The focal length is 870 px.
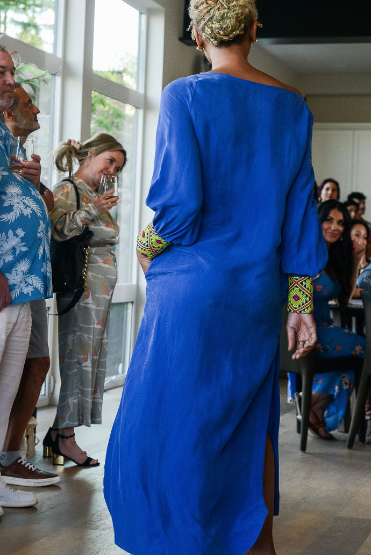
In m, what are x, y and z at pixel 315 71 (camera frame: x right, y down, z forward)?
(1.52, -2.42, 10.35)

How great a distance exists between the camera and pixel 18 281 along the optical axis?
3105 mm

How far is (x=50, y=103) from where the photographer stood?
593 centimetres

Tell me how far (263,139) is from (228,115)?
0.11 m

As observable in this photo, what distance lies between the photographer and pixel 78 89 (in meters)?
5.98

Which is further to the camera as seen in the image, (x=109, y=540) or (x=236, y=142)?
(x=109, y=540)

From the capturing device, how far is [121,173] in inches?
279

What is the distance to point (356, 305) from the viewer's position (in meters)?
5.37

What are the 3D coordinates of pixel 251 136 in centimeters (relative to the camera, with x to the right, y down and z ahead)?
(17, -37, 229)

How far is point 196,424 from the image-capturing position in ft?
7.45

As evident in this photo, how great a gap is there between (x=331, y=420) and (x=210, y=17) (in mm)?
3265

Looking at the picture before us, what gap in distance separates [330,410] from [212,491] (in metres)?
2.96

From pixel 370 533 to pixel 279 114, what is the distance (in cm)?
161

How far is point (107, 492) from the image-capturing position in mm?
2361

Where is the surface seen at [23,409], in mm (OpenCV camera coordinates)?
(-676, 552, 3627)

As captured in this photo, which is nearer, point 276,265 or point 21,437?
point 276,265

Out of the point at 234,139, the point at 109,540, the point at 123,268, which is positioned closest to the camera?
the point at 234,139

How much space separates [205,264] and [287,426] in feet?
10.8

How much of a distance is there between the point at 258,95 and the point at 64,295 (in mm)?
1870

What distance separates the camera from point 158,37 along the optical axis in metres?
7.13

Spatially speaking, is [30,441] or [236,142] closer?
[236,142]

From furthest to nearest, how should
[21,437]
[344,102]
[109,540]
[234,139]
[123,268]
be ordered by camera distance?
[344,102] > [123,268] > [21,437] > [109,540] > [234,139]

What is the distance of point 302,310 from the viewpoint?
2416 mm
